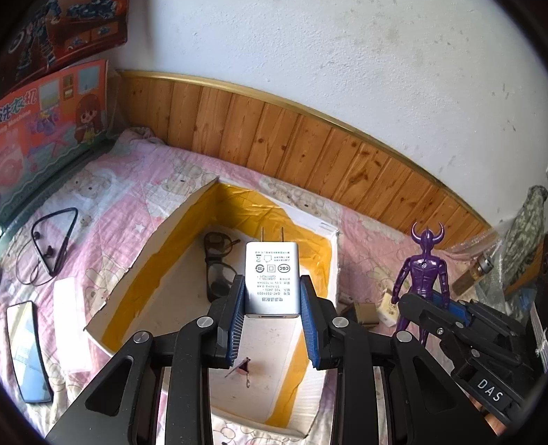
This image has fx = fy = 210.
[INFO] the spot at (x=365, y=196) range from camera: 61.9 centimeters.
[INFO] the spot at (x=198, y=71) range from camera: 45.0 centimeters.
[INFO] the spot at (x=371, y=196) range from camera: 61.4 centimeters.
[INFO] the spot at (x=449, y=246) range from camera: 68.0 centimeters.
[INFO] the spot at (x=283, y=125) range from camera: 52.3 centimeters.
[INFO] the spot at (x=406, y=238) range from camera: 65.1 centimeters.
